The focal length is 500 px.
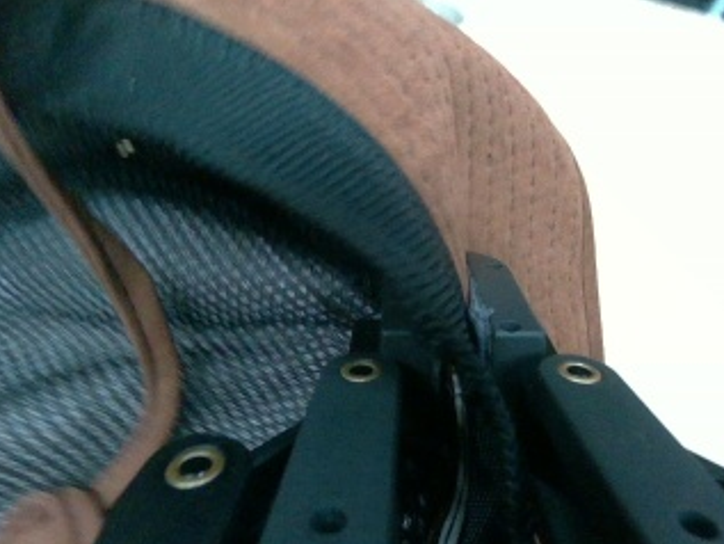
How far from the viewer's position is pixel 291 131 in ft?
0.32

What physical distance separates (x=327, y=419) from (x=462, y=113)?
98 mm

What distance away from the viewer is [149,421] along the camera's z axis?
14.4 cm

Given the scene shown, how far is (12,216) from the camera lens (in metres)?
0.17

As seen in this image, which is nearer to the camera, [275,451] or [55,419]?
[275,451]

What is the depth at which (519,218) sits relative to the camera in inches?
5.29

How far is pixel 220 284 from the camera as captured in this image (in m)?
0.14

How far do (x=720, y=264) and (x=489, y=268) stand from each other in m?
0.18

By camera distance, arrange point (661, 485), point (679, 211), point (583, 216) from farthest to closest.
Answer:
point (679, 211) > point (583, 216) > point (661, 485)

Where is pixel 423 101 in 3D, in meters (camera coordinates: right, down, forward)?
(0.016, -0.043, 0.124)

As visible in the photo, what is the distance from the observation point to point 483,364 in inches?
3.08

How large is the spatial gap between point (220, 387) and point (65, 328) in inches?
2.40

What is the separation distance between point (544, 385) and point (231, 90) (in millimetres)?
84

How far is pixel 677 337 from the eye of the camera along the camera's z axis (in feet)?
0.63

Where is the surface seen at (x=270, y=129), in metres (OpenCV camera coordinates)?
(-0.018, -0.028, 0.098)

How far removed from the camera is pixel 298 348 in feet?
0.47

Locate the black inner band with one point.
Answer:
(286,170)

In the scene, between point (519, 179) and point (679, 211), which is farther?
point (679, 211)
